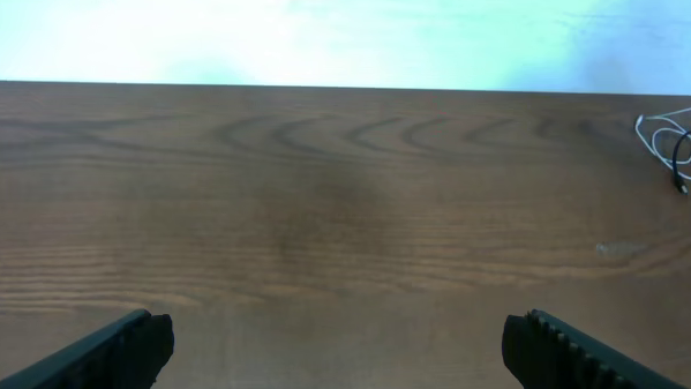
please estimate depth for the spot at (55, 32)
Measure in cm.
49.7 centimetres
what is distance of the spot at (493, 44) to the camera
Measure in cm.
59.0 centimetres
What is the Euclidean distance between the spot at (524, 111) and the spot at (581, 30) (cm)?
14.5 centimetres
At what distance from the camera does the spot at (73, 147) appear (cm)?
51.6 centimetres
I'd like the distance from the camera to the spot at (564, 161). Measure in cm.
62.5 centimetres
Distance of the spot at (210, 129) from the lens (cm)?
56.1 centimetres
